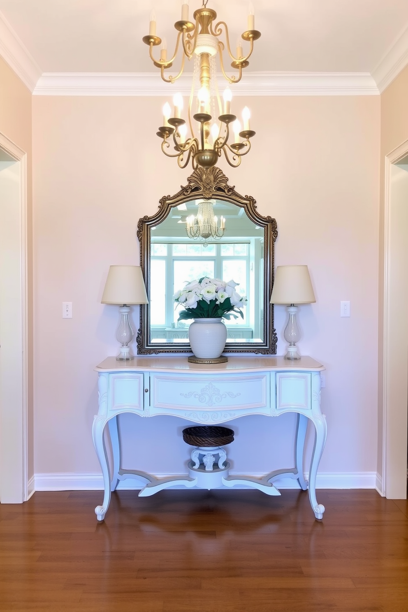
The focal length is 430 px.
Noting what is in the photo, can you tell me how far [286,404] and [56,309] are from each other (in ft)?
5.26

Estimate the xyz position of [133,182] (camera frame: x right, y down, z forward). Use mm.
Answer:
(-470, -820, 2877)

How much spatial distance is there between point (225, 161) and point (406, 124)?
1.10m

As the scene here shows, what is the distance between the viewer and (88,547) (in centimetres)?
222

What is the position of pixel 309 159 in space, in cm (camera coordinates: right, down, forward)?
(70, -98, 289)

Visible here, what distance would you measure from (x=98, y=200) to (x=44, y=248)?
482 mm

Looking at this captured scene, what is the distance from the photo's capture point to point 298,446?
112 inches

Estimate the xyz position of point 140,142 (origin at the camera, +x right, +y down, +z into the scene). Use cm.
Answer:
(-42, -109, 287)

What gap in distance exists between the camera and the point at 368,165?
2893 mm

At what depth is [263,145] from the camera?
2881 mm

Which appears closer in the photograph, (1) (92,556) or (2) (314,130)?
(1) (92,556)

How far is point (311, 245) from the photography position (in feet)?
9.50

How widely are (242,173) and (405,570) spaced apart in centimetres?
239

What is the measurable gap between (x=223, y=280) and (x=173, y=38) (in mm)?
1429

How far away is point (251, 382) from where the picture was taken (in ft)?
8.09

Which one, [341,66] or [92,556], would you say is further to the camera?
[341,66]

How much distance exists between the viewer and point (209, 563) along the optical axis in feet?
6.81

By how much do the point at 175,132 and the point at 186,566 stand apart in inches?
77.4

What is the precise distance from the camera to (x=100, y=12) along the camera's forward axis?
7.14 ft

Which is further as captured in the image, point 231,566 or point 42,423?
point 42,423

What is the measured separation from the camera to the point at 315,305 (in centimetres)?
291
